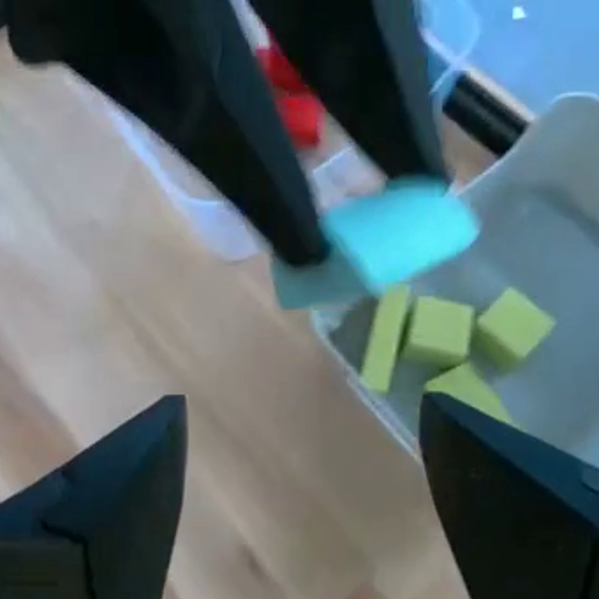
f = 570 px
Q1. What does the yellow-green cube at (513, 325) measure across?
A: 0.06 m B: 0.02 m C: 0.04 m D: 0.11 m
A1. C: 0.04 m

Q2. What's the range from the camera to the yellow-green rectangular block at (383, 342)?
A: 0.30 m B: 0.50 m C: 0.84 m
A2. A: 0.30 m

